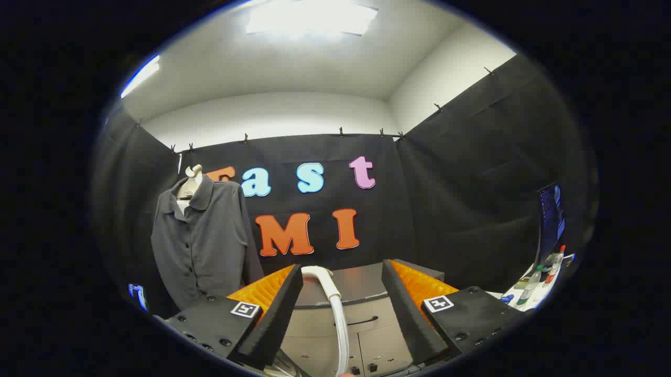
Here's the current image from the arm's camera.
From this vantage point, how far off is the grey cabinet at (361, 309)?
13.4 inches
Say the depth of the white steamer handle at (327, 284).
16.1 inches
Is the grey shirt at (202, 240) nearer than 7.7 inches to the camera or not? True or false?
false
